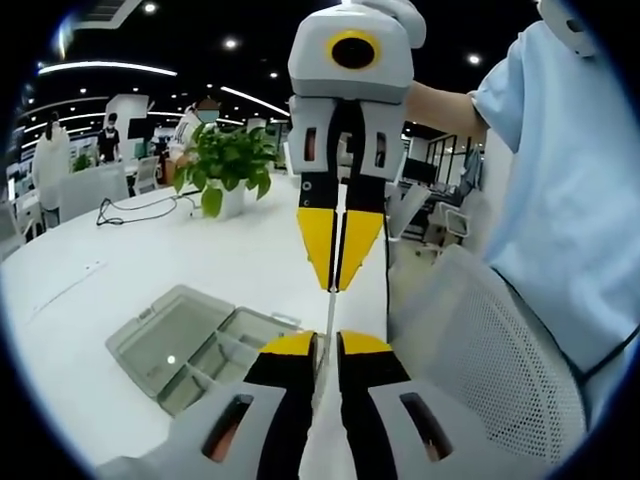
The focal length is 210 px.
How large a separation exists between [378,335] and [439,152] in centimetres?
585.4

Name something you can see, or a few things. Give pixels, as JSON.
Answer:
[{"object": "mesh chair", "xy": [480, 341]}, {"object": "divider", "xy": [330, 313]}, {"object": "box", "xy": [201, 341]}]

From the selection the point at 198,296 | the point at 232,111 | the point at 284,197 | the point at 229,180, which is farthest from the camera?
the point at 232,111

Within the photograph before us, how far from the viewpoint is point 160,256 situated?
0.36 m

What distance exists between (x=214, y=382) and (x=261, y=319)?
0.336 feet

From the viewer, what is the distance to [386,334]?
0.941 feet

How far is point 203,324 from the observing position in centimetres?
21.2

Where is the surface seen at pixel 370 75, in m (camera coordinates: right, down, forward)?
(0.027, -0.095, 0.094)

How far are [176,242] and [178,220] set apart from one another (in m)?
0.17

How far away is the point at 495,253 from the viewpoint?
21.2 centimetres

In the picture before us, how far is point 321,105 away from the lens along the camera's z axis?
0.12 metres

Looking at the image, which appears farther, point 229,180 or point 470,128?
point 229,180

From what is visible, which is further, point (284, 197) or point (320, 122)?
point (284, 197)

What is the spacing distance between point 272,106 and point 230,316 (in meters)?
5.57

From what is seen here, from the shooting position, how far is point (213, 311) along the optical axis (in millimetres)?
236

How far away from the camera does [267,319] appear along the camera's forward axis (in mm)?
228

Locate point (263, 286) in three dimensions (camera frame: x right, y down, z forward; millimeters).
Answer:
(-108, 84, 353)

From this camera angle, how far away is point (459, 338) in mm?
189
